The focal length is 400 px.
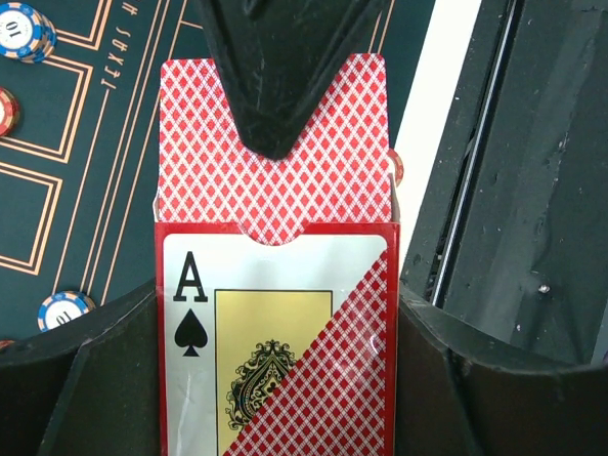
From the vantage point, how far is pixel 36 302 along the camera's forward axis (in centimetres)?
31.2

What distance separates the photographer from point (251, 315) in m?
0.105

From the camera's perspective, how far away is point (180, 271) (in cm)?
10.6

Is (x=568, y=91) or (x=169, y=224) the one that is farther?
(x=568, y=91)

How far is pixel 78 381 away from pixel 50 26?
33.7 centimetres

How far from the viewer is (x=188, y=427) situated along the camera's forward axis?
0.105 m

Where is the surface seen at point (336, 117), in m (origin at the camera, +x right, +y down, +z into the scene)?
(0.009, -0.029, 0.107)

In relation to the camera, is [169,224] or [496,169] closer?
[169,224]

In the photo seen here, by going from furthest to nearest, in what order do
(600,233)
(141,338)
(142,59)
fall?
(600,233)
(142,59)
(141,338)

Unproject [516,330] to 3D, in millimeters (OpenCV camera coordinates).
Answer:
(174, 84, 331)

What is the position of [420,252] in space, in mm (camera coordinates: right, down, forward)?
(95, 20, 331)

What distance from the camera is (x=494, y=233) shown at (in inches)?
13.06

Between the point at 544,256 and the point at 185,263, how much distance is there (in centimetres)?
32.1

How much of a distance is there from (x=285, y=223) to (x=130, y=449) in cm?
6.4

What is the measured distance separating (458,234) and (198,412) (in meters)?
0.280

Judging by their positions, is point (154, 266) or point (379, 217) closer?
point (379, 217)

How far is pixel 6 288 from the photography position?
0.311 meters

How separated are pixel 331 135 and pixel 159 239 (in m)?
0.053

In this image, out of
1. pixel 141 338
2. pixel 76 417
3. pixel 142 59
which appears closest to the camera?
pixel 76 417

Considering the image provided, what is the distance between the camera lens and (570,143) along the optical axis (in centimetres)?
33.1

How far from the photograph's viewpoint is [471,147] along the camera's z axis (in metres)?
0.333

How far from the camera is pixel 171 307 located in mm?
106

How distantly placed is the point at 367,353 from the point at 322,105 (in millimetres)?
66
